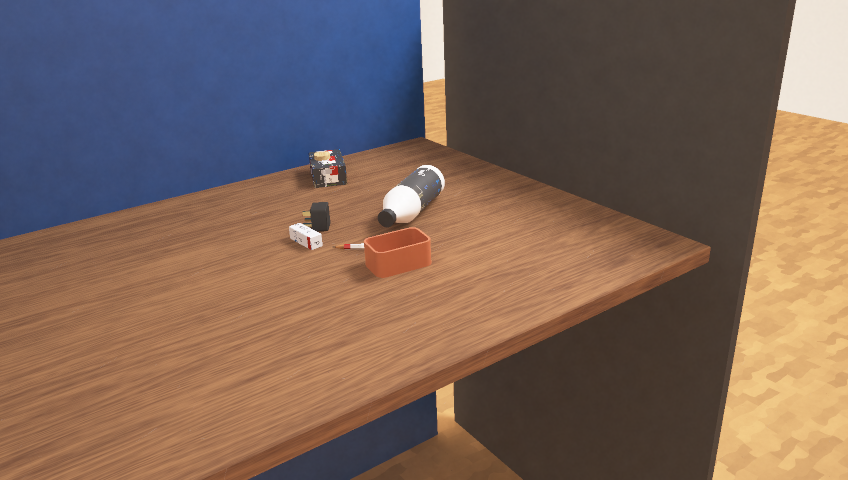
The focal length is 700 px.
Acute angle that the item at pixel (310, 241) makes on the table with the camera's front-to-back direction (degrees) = 40
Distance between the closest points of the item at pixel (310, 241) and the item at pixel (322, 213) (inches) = 0.5
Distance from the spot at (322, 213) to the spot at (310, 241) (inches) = 3.0
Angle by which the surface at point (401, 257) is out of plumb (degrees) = 0
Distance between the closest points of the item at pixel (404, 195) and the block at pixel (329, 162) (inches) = 6.2
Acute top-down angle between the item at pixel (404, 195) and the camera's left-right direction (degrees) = 67
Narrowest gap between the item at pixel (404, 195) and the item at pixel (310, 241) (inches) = 3.9
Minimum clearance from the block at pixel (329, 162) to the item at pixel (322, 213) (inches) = 7.3
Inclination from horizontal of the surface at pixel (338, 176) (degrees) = 90
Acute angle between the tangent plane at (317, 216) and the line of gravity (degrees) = 2
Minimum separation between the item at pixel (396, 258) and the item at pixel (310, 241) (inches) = 4.1
